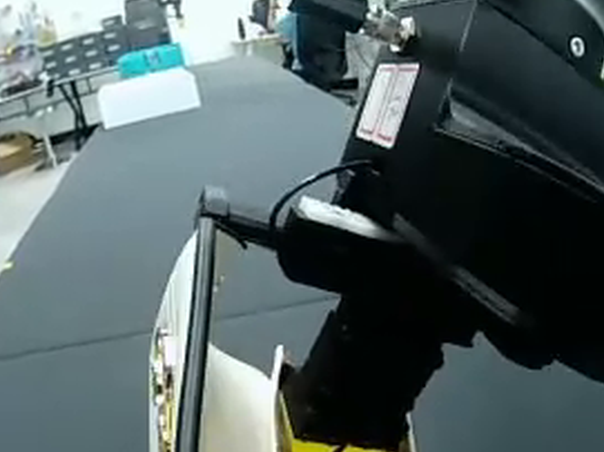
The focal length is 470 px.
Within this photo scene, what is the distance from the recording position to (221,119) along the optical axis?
4.131 feet

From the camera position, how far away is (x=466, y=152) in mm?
102

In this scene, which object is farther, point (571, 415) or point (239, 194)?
point (239, 194)

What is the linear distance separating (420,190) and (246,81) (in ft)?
5.927

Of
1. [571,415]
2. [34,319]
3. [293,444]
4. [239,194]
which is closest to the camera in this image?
[293,444]

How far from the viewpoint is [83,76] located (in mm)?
4423

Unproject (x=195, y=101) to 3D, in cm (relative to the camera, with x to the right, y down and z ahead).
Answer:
(-32.8, -41.2, 147.3)

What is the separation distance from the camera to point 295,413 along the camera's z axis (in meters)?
0.172

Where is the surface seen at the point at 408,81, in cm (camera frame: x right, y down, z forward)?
(3.2, -4.2, 13.1)

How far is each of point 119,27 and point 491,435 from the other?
5.151 meters

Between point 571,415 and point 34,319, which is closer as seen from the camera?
point 571,415

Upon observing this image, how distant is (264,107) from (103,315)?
947 millimetres

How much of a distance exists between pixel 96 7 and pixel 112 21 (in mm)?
343

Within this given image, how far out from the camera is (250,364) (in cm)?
39.4

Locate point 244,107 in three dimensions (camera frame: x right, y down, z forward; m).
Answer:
(-0.157, -0.349, 1.357)

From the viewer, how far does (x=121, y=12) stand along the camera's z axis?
4548 mm

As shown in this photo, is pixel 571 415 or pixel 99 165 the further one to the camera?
pixel 99 165

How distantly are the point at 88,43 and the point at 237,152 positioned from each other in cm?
442.9

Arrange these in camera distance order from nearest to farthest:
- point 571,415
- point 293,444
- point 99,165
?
point 293,444 < point 571,415 < point 99,165

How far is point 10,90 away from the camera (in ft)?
14.284

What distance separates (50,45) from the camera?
432.0 centimetres

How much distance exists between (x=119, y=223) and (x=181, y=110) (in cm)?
85.6

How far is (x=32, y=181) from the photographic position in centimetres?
389.7
